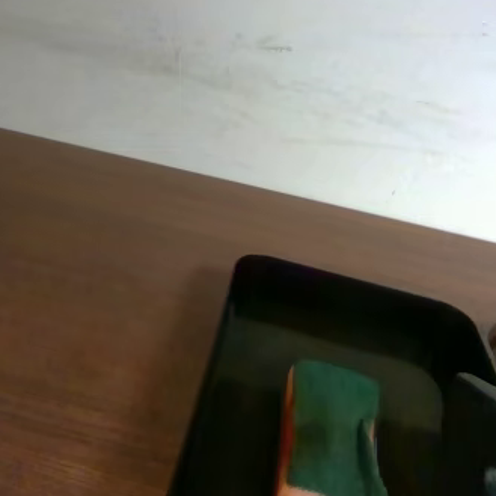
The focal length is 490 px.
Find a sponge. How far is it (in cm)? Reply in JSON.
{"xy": [327, 454], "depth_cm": 26.3}
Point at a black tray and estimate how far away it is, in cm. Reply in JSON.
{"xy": [303, 312], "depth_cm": 41.0}
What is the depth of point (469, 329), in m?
0.37
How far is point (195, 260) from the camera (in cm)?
45.8
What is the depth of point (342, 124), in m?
0.59
